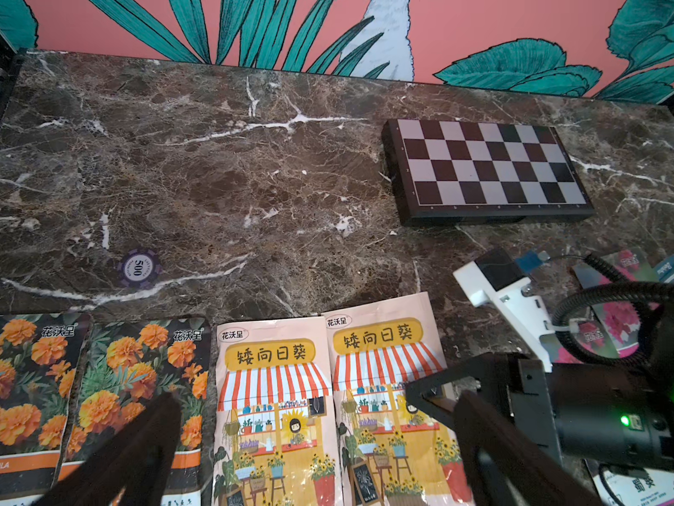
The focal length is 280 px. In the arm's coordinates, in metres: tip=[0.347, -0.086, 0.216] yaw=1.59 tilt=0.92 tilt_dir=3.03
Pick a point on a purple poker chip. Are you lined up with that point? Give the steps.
Purple poker chip: at (141, 267)
Where the gripper would land if lowered straight down: (280, 394)
Offset right in the image ≈ -0.149 m
Offset up in the image ≈ 0.111 m
Image right, in the arm's axes = (cos(yaw), sin(yaw)) = (cos(1.59), sin(1.59)) = (-0.019, 1.000)
Image up, in the arm's axes = (-sin(yaw), cos(yaw)) = (-1.000, -0.019)
Move = offset right * image right + offset up * image up = -0.149 * (-0.019, 1.000) + 0.111 * (-1.000, -0.019) = (-0.108, -0.151) m
Goal = tip + move = (0.347, -0.086) + (-0.108, -0.151) = (0.239, -0.237) m
Distance to move = sqrt((-0.108)^2 + (-0.151)^2) = 0.186 m
Lined up (within 0.02 m)? 0.186 >= 0.02, so no
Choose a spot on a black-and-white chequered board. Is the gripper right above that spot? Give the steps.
Black-and-white chequered board: at (480, 173)
Where the gripper would land if lowered straight down: (280, 394)
Offset right in the image ≈ 0.254 m
Offset up in the image ≈ 0.249 m
Image right, in the arm's axes = (cos(yaw), sin(yaw)) = (cos(1.59), sin(1.59)) = (-0.019, 1.000)
Image up, in the arm's axes = (-sin(yaw), cos(yaw)) = (-1.000, -0.019)
Move = offset right * image right + offset up * image up = 0.254 * (-0.019, 1.000) + 0.249 * (-1.000, -0.019) = (-0.254, 0.249) m
Goal = tip + move = (0.347, -0.086) + (-0.254, 0.249) = (0.093, 0.163) m
Distance to move = sqrt((-0.254)^2 + 0.249^2) = 0.356 m
Lined up (within 0.02 m)? 0.356 >= 0.02, so no
